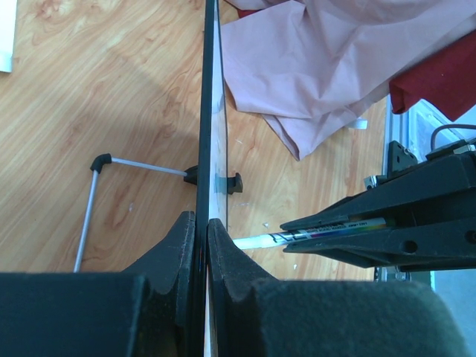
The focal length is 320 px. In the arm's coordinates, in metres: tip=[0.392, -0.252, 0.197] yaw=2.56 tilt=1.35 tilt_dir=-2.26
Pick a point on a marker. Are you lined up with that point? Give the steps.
Marker: pixel (271, 239)
Spot straight below the gripper: (121, 278)
Error right in the picture ≈ 0.084 m
Error up in the picture ≈ 0.017 m
Picture right, in the arm's axes = (cos(yaw), sin(yaw)) = (cos(2.56), sin(2.56)) = (-0.836, 0.549)
Picture up, in the arm's axes = (-sin(yaw), cos(yaw)) = (-0.549, -0.836)
Move = error right * picture right + error up * picture up = 0.084 * (-0.836, 0.549) + 0.017 * (-0.549, -0.836) = (-0.080, 0.032) m
New position = tip + move = (0.392, -0.252) + (-0.080, 0.032) = (0.312, -0.220) m
Length of the move = sqrt((-0.080)^2 + 0.032^2) = 0.086 m
Lined up (within 0.02 m)? 0.086 >= 0.02, so no
